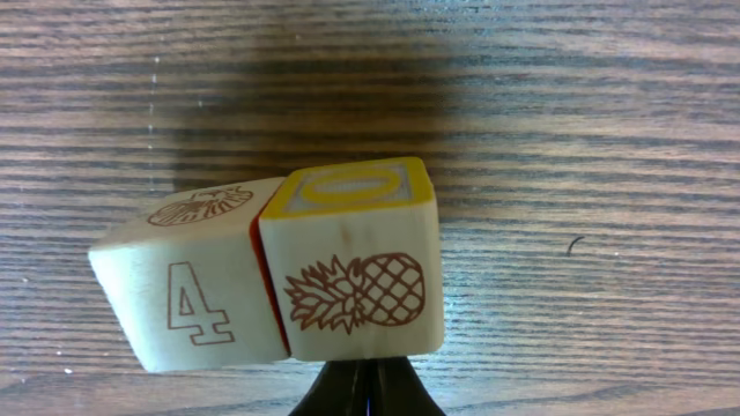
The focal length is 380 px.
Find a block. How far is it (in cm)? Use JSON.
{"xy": [348, 218], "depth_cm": 6.0}
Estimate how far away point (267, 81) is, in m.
0.082
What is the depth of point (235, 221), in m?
0.065
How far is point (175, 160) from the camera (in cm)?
8.9
